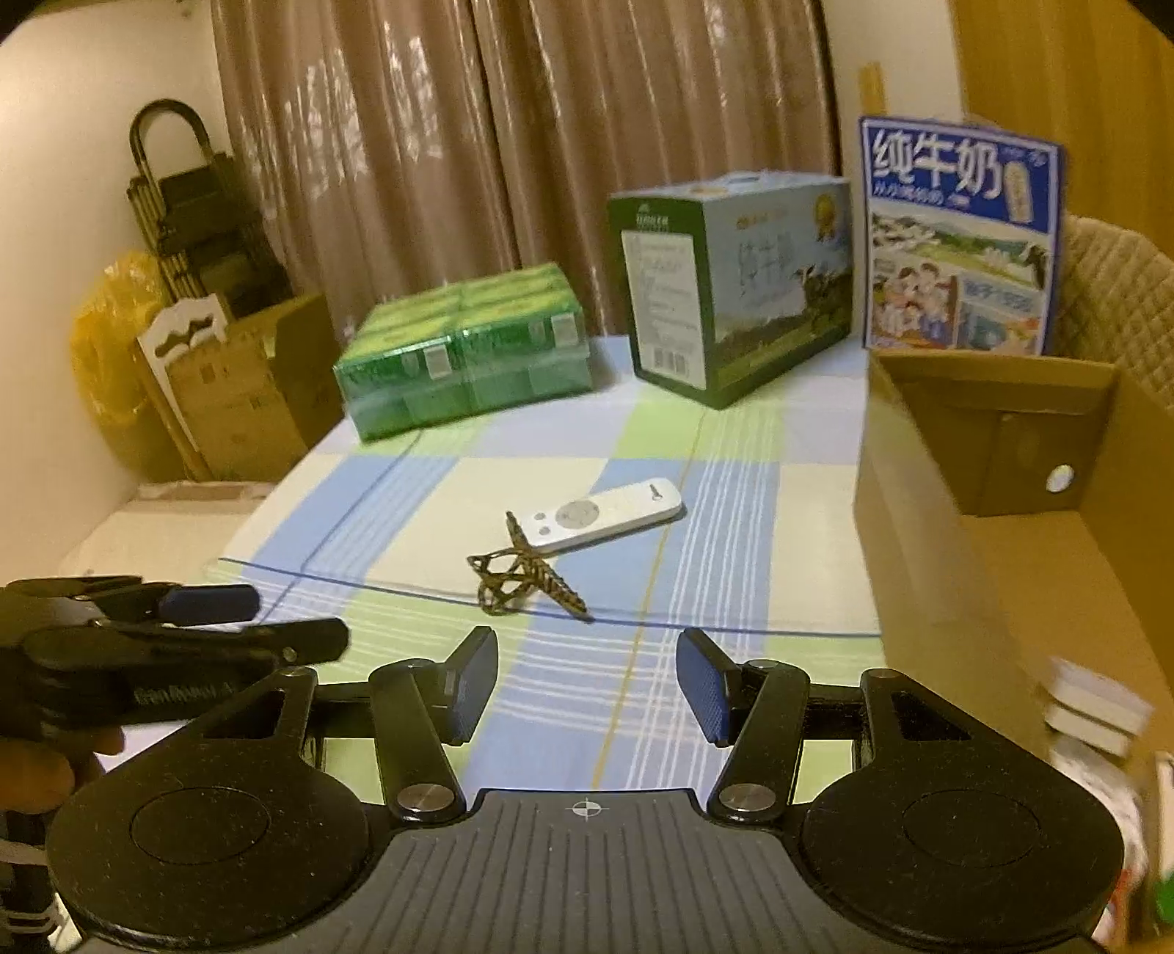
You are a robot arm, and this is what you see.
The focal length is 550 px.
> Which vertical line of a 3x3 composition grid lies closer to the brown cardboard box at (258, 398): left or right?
left
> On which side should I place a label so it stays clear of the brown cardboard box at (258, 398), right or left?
right
